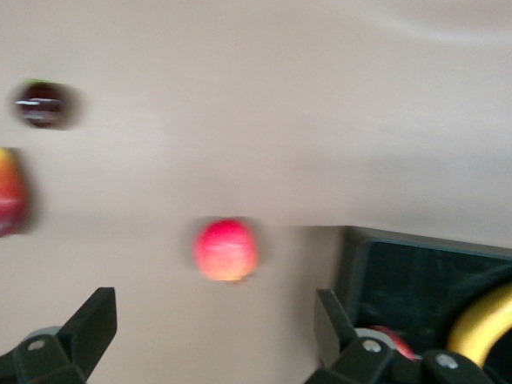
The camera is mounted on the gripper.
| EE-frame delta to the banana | right 330 millimetres, down 142 millimetres and forward 253 millimetres |
